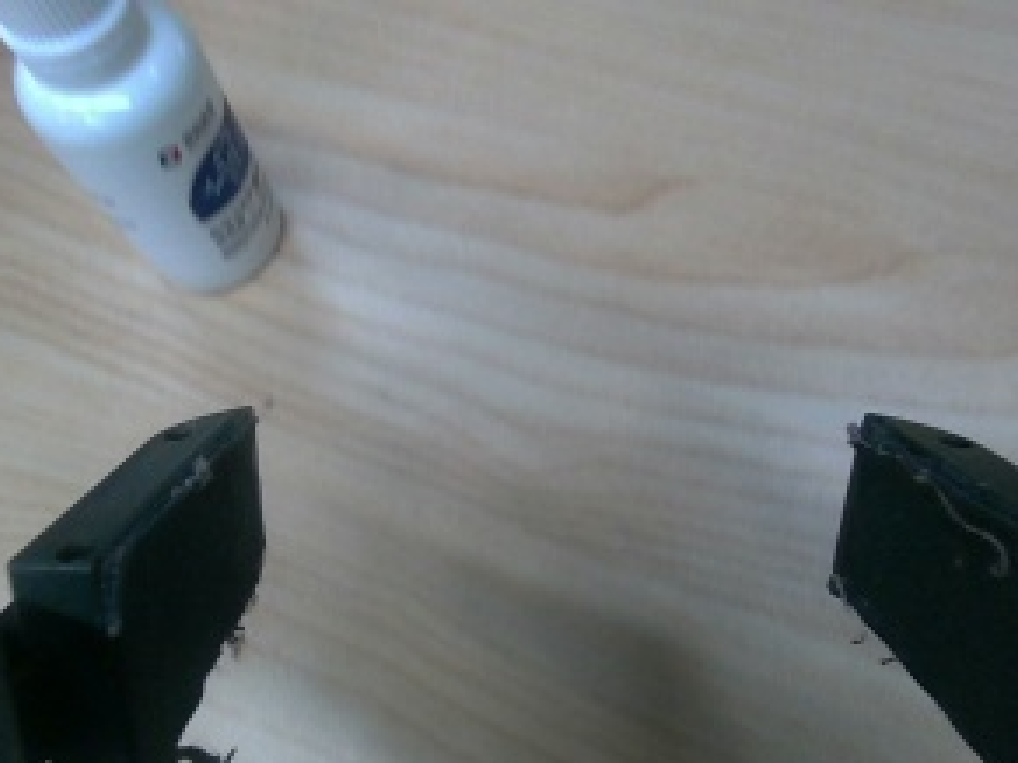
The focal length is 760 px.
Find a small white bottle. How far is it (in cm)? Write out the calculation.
Pixel: (124, 103)
Edge pixels: (66, 166), (220, 90)
Apparent size = √((220 − 66)² + (166 − 90)²) = 172 px
Actual size ≈ 2.9 cm
Depth = focal length × actual size / apparent size = 760 × 2.9 / 172 = 12.8 cm
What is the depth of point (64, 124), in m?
0.119
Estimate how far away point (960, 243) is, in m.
0.158
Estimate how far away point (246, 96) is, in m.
0.184
